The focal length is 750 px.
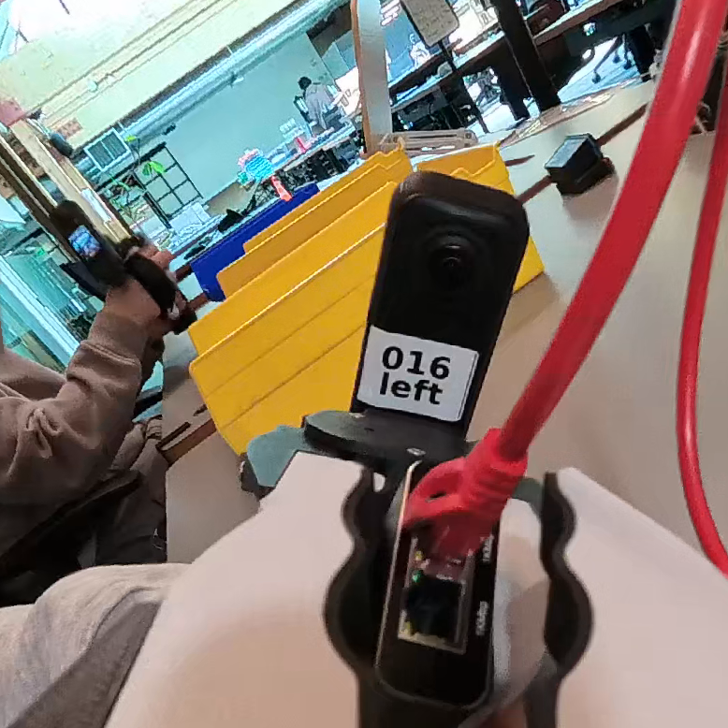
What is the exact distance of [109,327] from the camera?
109.3 cm

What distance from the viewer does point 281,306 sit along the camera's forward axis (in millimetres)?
566

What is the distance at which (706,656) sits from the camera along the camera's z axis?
0.256ft

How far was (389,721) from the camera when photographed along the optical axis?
239mm

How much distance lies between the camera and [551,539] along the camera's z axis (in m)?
0.11
